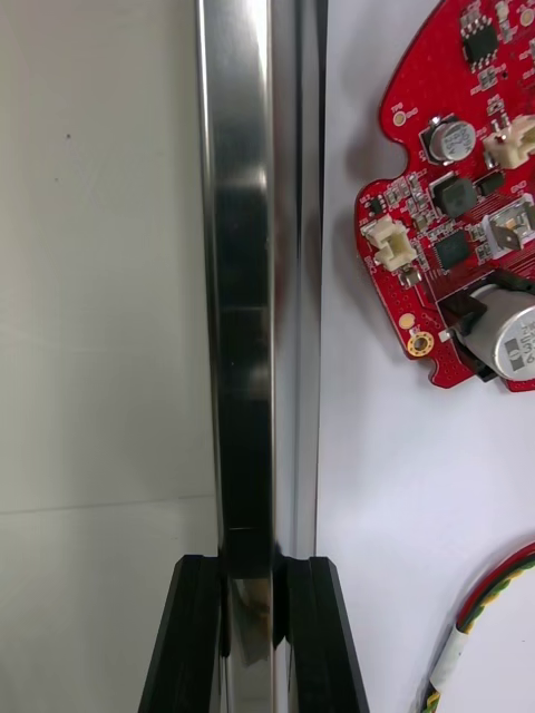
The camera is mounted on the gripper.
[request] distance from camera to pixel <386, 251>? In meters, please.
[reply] 0.085
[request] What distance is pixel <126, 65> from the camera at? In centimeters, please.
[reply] 8.8
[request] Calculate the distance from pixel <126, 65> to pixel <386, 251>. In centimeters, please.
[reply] 6.4
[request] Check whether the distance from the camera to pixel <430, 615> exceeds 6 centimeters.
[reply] Yes
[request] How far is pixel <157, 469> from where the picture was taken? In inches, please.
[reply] 4.6
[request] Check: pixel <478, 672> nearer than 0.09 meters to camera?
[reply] No
